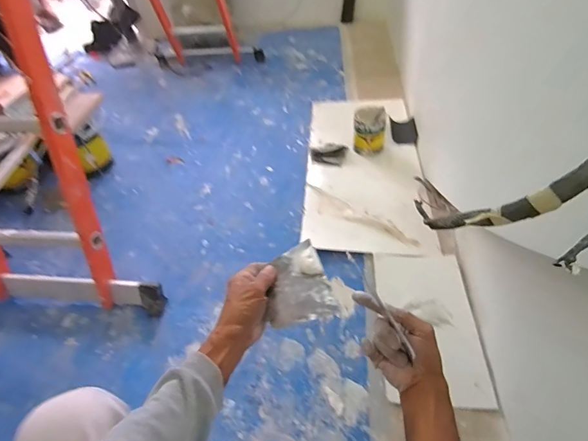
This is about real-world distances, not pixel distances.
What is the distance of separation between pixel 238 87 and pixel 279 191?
2.856ft

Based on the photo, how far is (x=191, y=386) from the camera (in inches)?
16.00

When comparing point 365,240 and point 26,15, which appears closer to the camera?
point 26,15

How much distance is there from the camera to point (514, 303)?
2.139 ft

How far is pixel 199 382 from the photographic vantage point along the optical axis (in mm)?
409

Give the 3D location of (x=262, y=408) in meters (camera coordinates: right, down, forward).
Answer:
(-0.065, 0.377, 0.746)

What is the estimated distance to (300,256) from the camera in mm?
556

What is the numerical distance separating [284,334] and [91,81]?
1961 mm

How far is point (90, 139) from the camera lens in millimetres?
1259

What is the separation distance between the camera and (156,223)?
3.721 ft

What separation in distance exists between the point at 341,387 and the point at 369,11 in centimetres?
215.6

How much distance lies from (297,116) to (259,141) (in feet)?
0.72

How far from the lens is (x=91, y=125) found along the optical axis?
1.25 meters

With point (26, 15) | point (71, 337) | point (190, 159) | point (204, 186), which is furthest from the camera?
point (190, 159)

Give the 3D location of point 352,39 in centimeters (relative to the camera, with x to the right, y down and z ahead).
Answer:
(35.9, -111.4, 224.4)

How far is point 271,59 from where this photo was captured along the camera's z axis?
1989 mm

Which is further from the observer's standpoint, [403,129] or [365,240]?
[403,129]

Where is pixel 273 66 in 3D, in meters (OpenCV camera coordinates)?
(-0.112, -0.811, 1.920)

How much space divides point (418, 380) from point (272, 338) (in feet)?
1.44

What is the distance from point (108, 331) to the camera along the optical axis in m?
0.90

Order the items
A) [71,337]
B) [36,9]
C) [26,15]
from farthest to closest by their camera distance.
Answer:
[36,9]
[71,337]
[26,15]

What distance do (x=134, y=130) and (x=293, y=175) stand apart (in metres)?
0.79

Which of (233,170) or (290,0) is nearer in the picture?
(233,170)
